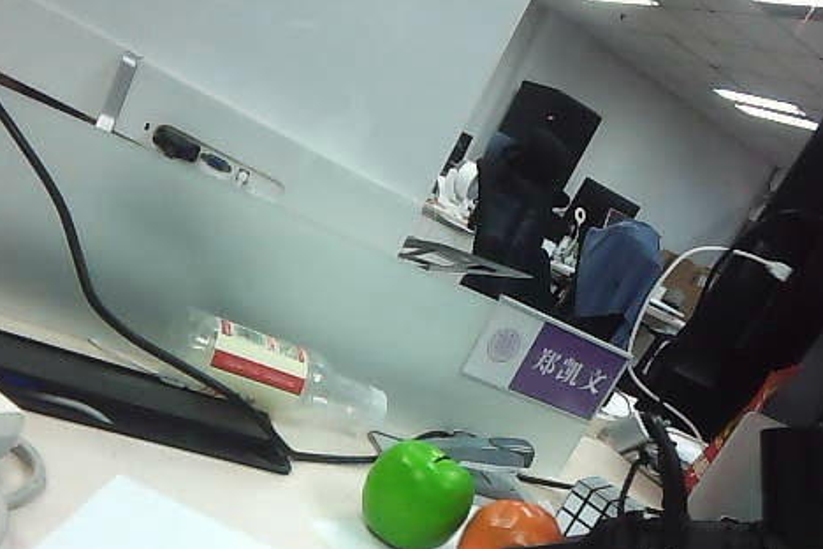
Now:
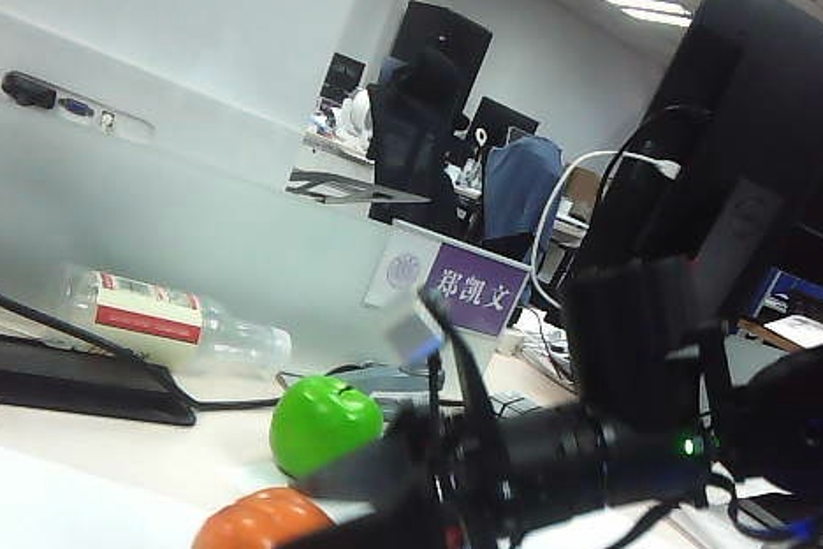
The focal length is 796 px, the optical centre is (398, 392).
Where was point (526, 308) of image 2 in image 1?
[617, 393]
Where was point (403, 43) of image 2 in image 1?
[513, 120]
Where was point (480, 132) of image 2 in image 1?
[580, 211]
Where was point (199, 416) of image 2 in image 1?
[294, 465]
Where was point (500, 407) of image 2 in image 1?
[588, 492]
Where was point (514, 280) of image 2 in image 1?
[612, 366]
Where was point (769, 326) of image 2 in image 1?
out of view
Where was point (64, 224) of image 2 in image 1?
[193, 270]
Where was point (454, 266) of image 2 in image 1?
[554, 346]
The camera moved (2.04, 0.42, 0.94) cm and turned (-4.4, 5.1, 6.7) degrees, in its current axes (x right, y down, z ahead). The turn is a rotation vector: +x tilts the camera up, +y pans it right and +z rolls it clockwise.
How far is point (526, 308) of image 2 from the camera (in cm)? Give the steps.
Match in image 1: (617, 393)
Lens distortion: small
Without the rotation = (617, 393) rotated by (4.4, -5.1, -6.7) degrees = (538, 311)
Disparity in x = 538 − 526 = 12 px
Pixels from centre = 538 − 398 = 140 px
Depth = (focal length × move right − pixels from centre × move ahead) ÷ disparity = (796 × 2.04 − 140 × 0.94) ÷ 12 = (1623.84 − 131.6) ÷ 12 = 1492.24 ÷ 12 = 124.4 cm
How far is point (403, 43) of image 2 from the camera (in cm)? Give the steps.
Match in image 1: (513, 120)
Lens distortion: small
Without the rotation = (513, 120) rotated by (4.4, -5.1, -6.7) degrees = (407, 44)
Disparity in x = 407 − 403 = 4 px, too small to triangulate
Depth by eye ≈ 522.2 cm
